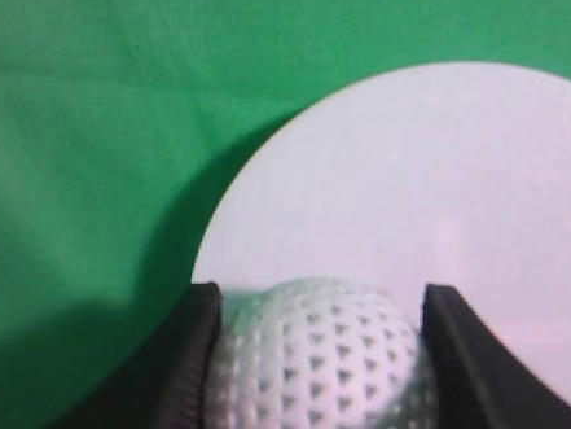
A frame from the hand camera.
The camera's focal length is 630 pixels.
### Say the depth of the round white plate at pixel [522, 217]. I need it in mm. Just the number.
145

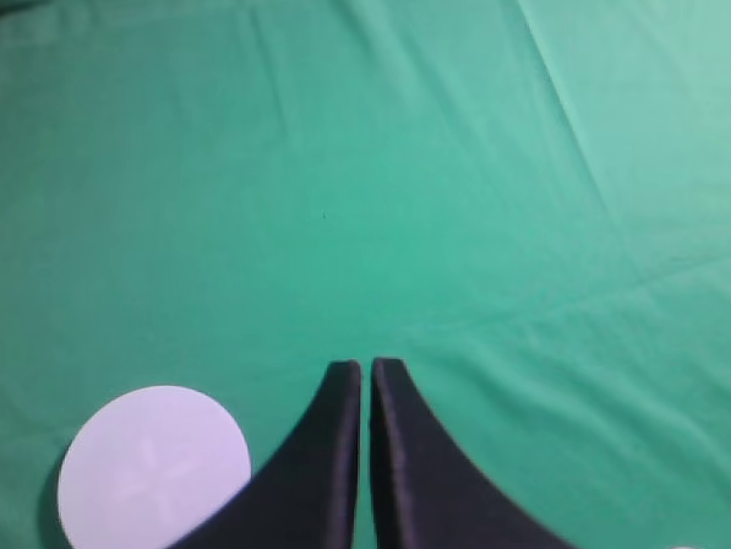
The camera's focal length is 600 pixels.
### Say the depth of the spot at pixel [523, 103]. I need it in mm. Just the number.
505

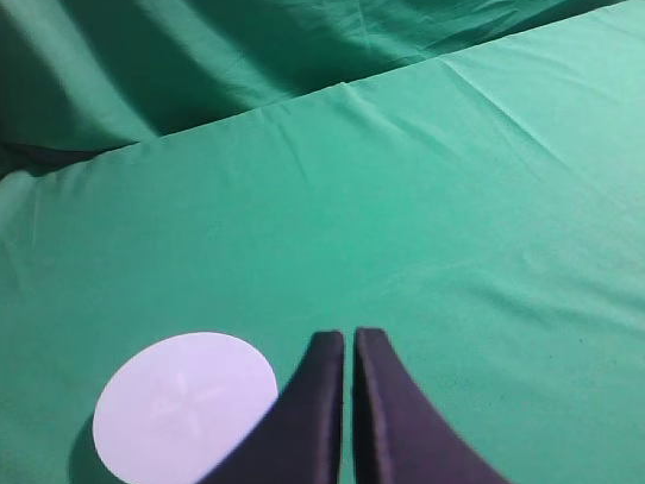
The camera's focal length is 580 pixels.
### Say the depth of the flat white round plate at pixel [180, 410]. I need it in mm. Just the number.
389

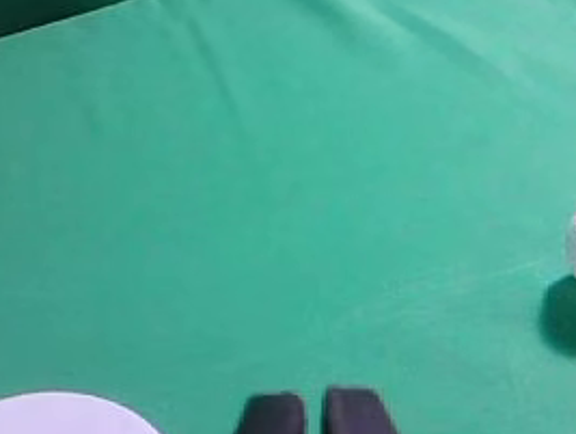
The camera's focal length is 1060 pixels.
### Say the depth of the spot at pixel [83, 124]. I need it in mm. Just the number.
608

